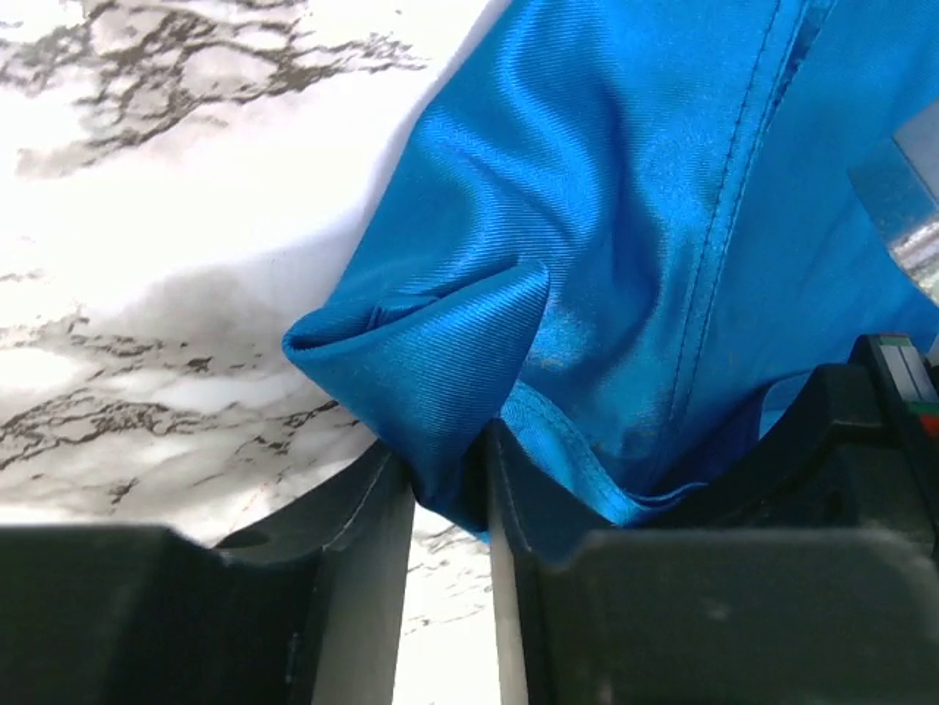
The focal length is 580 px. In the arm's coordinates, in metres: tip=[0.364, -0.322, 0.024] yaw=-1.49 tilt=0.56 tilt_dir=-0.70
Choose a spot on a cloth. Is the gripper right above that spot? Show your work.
Cloth: pixel (621, 238)
Going straight down, the gripper lands at: (448, 431)
Offset right in the picture: about 0.049 m
Offset up in the picture: about 0.044 m
Picture right, in the arm's axes = (cos(yaw), sin(yaw)) = (cos(-1.49), sin(-1.49)) = (0.081, -0.997)
Picture up, in the arm's axes = (-sin(yaw), cos(yaw)) = (0.997, 0.081)
Move = offset right * picture right + offset up * picture up = 0.049 * (0.081, -0.997) + 0.044 * (0.997, 0.081) = (0.048, -0.045) m
New position = tip + move = (0.364, -0.322) + (0.048, -0.045) = (0.412, -0.367) m
Length of the move = sqrt(0.048^2 + (-0.045)^2) = 0.066 m
Lined up (within 0.02 m)? 0.066 >= 0.02, so no
